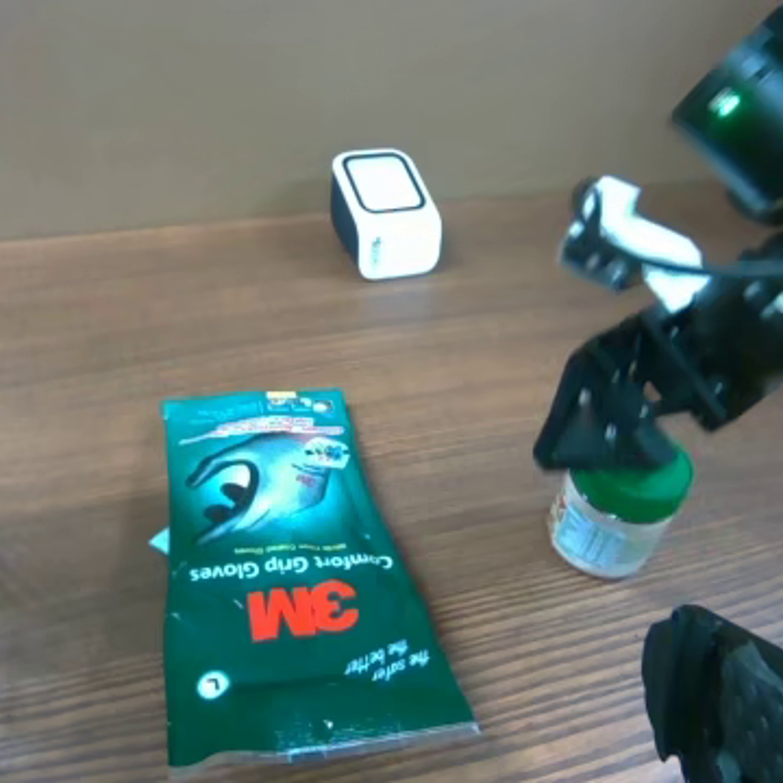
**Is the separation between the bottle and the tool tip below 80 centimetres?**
yes

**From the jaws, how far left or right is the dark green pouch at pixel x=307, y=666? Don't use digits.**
one centimetre to the left

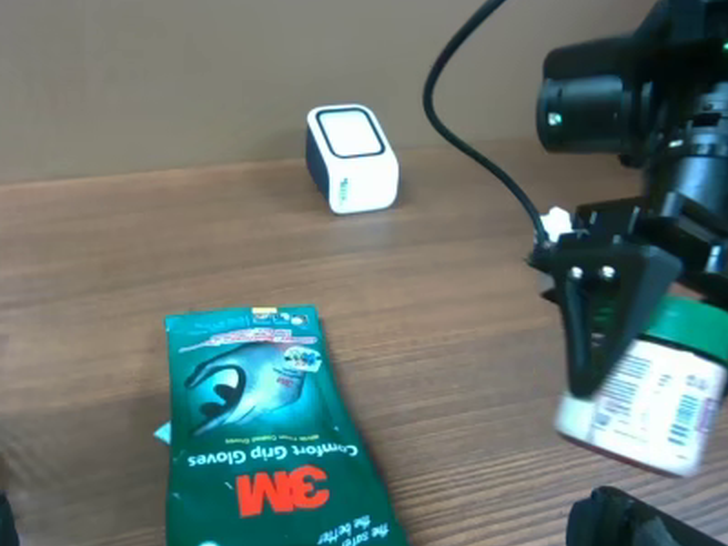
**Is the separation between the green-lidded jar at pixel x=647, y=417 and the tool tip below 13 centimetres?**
no

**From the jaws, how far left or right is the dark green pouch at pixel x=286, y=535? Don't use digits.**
one centimetre to the left

